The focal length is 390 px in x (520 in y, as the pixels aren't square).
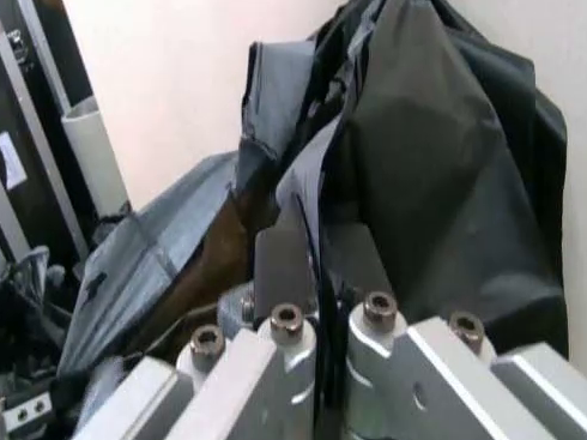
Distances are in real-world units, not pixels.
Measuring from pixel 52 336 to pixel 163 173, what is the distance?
0.374 m

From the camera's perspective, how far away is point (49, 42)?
123.7 cm

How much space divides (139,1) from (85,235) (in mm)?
765

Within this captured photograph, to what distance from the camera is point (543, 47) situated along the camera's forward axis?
0.397 m

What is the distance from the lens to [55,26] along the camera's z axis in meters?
1.249

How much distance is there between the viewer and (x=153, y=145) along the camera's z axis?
71.0cm

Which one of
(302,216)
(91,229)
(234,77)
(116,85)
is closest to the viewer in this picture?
(302,216)

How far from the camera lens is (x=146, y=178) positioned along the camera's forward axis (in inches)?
29.75

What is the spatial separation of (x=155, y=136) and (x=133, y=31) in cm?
14.0

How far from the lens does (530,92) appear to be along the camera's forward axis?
1.088 ft

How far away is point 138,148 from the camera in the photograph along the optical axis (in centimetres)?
73.3

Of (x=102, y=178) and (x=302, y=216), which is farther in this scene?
(x=102, y=178)

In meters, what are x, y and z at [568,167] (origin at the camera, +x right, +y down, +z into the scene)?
(0.286, -0.042, 0.428)

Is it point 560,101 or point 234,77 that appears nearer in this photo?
point 560,101

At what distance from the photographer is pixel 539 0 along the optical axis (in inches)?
15.13

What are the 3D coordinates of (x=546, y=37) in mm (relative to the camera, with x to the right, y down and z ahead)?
(244, -132, 393)

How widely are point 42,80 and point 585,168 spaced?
1439 millimetres

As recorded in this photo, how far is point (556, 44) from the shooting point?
0.392 m

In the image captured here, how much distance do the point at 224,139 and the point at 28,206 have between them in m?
0.750

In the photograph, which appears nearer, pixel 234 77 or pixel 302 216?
pixel 302 216

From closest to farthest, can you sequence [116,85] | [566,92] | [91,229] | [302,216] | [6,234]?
[302,216] < [566,92] < [116,85] < [6,234] < [91,229]

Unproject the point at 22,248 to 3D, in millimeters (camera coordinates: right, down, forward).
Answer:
(-754, 60, 1025)

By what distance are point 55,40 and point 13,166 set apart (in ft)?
1.428
